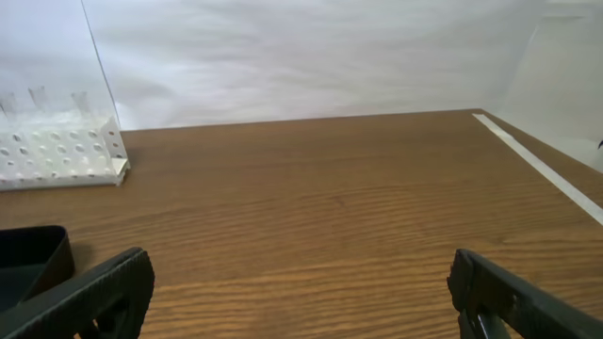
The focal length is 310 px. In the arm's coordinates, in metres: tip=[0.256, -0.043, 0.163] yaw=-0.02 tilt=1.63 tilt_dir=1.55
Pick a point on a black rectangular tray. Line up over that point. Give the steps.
Black rectangular tray: at (34, 259)
Where the gripper would land: below the picture
Offset right in the picture ≈ -0.281 m
Offset up in the picture ≈ 0.132 m
Picture right, in the arm's axes = (cos(yaw), sin(yaw)) = (cos(-0.02), sin(-0.02)) = (1.000, -0.020)
Picture up, in the arm's axes = (-sin(yaw), cos(yaw)) = (0.020, 1.000)
Move = offset right × picture right + offset up × picture up = -0.281 × (1.000, -0.020) + 0.132 × (0.020, 1.000) = (-0.278, 0.138) m
Target = tip + move = (0.256, -0.043) + (-0.278, 0.138) = (-0.022, 0.095) m
Length of the move = √((-0.278)² + 0.138²) = 0.310 m
Lined up before the move (within 0.02 m)? 0.310 ≥ 0.02, so no
